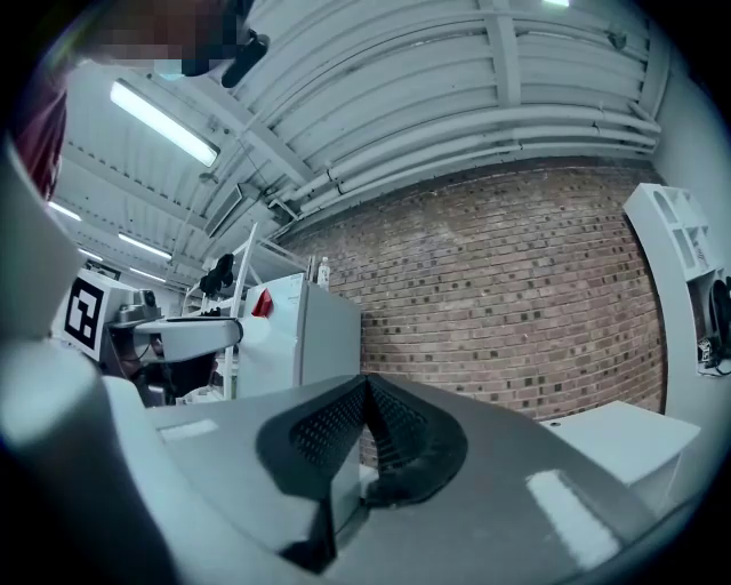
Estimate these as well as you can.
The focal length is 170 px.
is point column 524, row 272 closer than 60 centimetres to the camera No.
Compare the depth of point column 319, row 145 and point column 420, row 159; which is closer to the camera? point column 420, row 159
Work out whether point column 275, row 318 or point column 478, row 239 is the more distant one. point column 478, row 239
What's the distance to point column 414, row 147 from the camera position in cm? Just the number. 111.6
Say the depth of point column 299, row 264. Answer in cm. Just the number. 145.4
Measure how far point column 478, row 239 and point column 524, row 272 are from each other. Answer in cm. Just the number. 34.6
